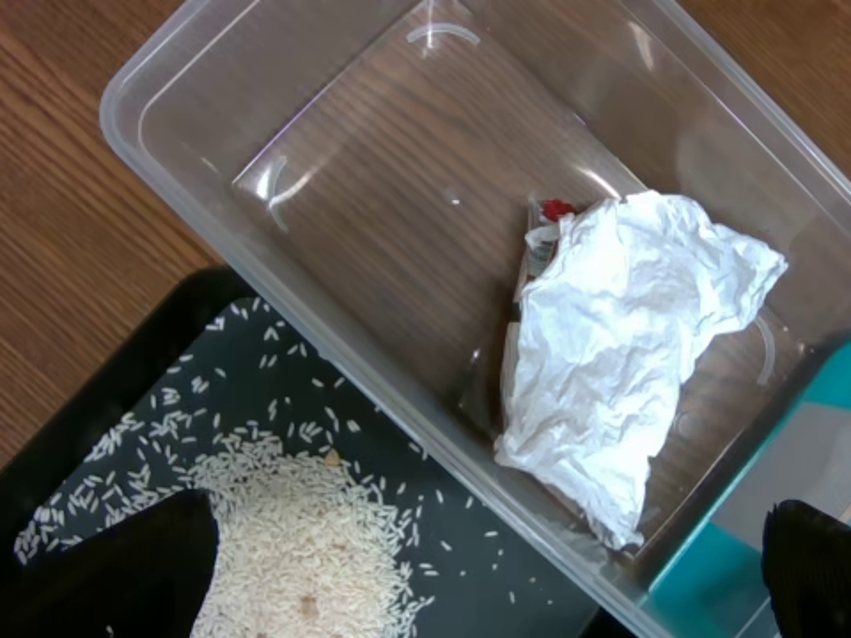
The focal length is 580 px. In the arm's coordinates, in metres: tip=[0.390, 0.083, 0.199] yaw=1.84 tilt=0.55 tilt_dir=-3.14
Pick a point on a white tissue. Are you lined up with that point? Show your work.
White tissue: pixel (655, 282)
Going straight down, the gripper lands at: (438, 435)
Error right in the picture ≈ 0.105 m
Error up in the picture ≈ 0.065 m
Picture right, in the arm's axes = (cos(yaw), sin(yaw)) = (cos(1.84), sin(1.84)) = (-0.266, 0.964)
Picture up, in the arm's axes = (-sin(yaw), cos(yaw)) = (-0.964, -0.266)
Move = error right · picture right + error up · picture up = 0.105 · (-0.266, 0.964) + 0.065 · (-0.964, -0.266) = (-0.091, 0.084) m
Target = tip + move = (0.390, 0.083) + (-0.091, 0.084) = (0.299, 0.167) m
Length of the move = √((-0.091)² + 0.084²) = 0.124 m
Lined up (within 0.02 m)? 0.124 ≥ 0.02, so no
